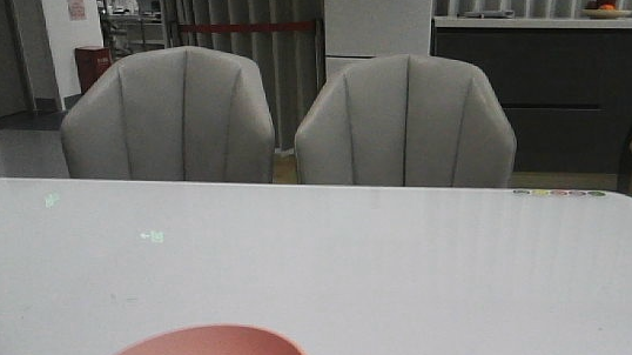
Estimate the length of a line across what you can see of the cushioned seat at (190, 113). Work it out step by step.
True span: about 41.4 cm
Opposite edges: (70, 111), (269, 115)
Span in pixels = sqrt((269 - 70)^2 + (115 - 111)^2) = 199 px
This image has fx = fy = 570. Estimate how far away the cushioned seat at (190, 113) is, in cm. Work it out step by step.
Distance = focal length * true span / span in pixels = 570 * 41.4 / 199 = 118.6 cm
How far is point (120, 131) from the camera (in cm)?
126.1
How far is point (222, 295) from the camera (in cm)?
57.4
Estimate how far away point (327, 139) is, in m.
1.205
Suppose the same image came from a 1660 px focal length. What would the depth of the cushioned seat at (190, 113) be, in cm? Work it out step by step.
Distance = focal length * true span / span in pixels = 1660 * 41.4 / 199 = 345.3 cm
